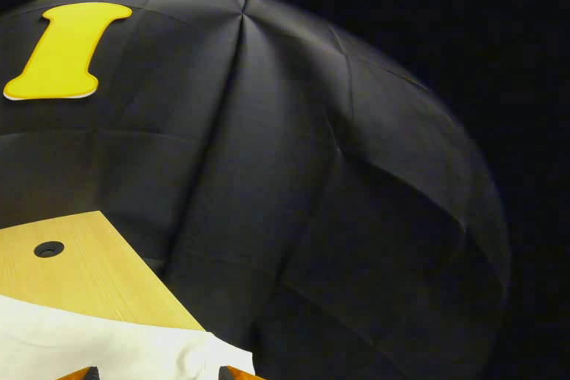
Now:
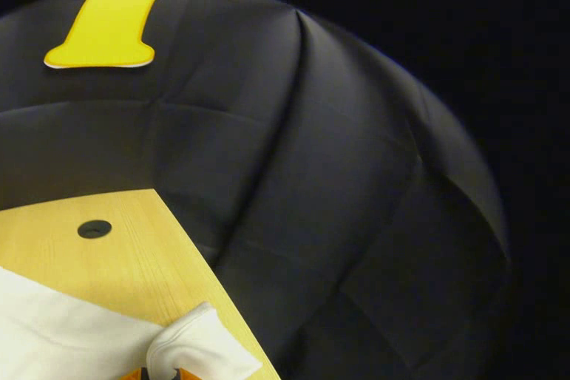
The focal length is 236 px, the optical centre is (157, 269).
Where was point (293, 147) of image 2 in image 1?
[221, 161]
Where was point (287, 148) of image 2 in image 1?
[216, 163]
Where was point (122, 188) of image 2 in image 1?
[71, 211]
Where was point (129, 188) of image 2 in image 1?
[77, 211]
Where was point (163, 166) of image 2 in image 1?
[106, 189]
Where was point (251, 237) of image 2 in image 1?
[191, 246]
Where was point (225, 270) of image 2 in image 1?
[172, 279]
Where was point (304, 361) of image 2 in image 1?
[264, 353]
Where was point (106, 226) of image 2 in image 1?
[59, 246]
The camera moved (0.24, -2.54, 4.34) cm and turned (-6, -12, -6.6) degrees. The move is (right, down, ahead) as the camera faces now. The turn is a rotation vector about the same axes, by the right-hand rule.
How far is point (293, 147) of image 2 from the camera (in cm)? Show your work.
In image 1: (221, 161)
Lens distortion: too large to triangulate
Depth by eye ≈ 33.9 cm
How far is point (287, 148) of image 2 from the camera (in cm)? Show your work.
In image 1: (216, 163)
Lens distortion: too large to triangulate
Depth by eye ≈ 34.9 cm
